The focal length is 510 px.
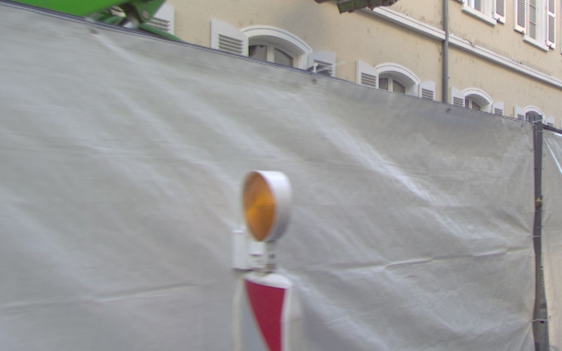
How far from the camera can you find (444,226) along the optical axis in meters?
2.26

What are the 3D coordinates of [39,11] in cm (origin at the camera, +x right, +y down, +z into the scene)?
(-56, -37, 127)

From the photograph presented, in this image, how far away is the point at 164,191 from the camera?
4.27ft

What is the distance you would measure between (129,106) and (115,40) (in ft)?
0.98

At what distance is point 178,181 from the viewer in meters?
1.32

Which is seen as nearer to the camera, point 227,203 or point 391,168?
point 227,203

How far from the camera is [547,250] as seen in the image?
116 inches

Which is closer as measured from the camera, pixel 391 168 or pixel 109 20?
pixel 109 20

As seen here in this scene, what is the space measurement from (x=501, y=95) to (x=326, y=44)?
37.3 feet

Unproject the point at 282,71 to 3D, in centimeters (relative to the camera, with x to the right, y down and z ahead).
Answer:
(1, -30, 155)

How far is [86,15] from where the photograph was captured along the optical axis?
1.34 metres

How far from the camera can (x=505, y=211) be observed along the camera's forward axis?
266 centimetres

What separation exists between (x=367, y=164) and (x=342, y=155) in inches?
13.3

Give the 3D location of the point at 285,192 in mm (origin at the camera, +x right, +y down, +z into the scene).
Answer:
(14, 52, 1567)

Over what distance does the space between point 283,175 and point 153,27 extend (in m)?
0.65

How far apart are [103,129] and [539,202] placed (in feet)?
8.60

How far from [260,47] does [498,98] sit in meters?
11.5

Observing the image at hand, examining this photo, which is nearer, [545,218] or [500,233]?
[500,233]

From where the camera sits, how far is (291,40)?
1.76 metres

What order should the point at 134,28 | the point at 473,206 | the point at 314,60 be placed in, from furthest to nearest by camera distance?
the point at 473,206 > the point at 314,60 > the point at 134,28

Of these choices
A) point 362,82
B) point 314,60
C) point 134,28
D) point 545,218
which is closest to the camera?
point 134,28

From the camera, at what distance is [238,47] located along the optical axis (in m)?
1.49

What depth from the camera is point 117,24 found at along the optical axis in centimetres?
139
